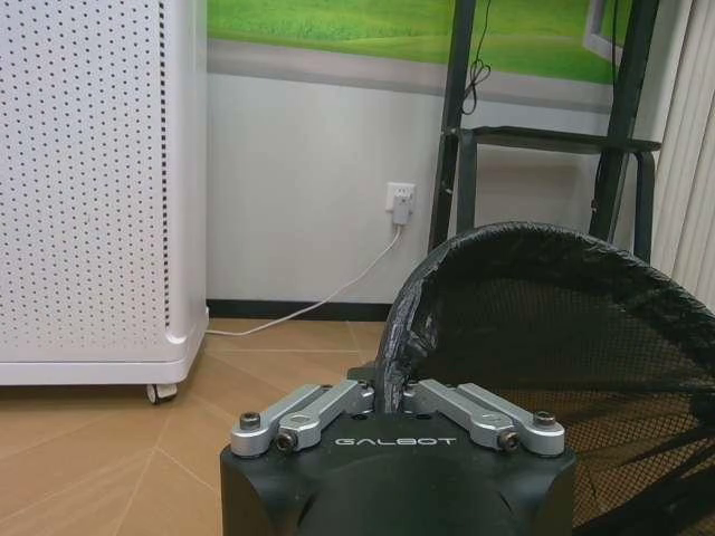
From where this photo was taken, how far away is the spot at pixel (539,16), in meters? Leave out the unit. 1.25
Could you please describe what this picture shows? A black and silver robot gripper holds the rim of a black mesh basket in a room with a white perforated cabinet on wheels, a cable plugged into the wall, and a dark metal stand beneath a green grassy picture.
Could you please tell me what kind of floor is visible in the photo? A tan tiled floor
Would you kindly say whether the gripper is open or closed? Mostly closed, on a black rim
